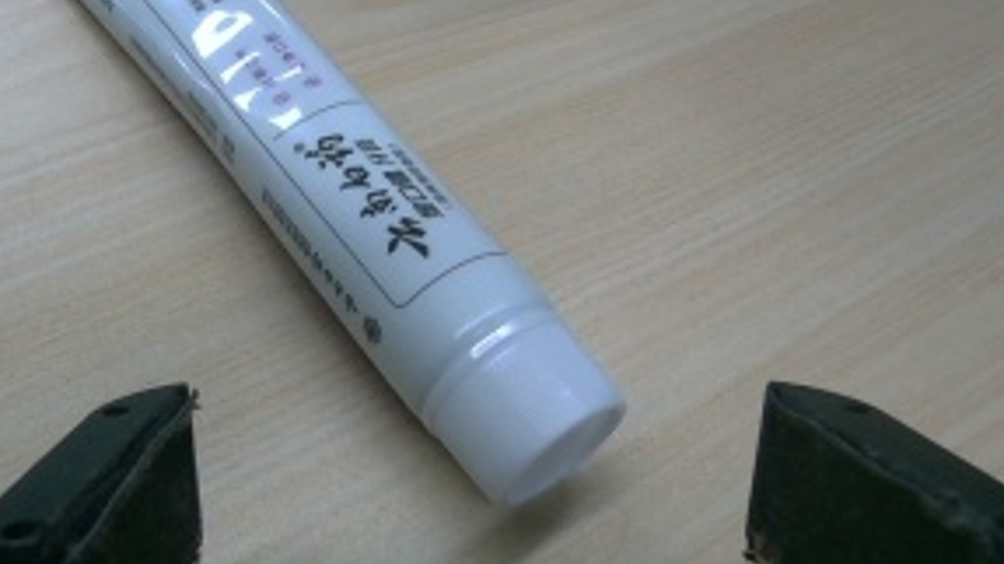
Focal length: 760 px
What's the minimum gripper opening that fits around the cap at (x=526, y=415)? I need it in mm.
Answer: 25 millimeters.
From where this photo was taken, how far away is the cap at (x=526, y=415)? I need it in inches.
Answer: 4.5 inches.
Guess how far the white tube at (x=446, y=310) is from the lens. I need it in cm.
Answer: 12.1 centimeters.
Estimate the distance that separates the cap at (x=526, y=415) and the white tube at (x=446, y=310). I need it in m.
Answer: 0.021 meters.
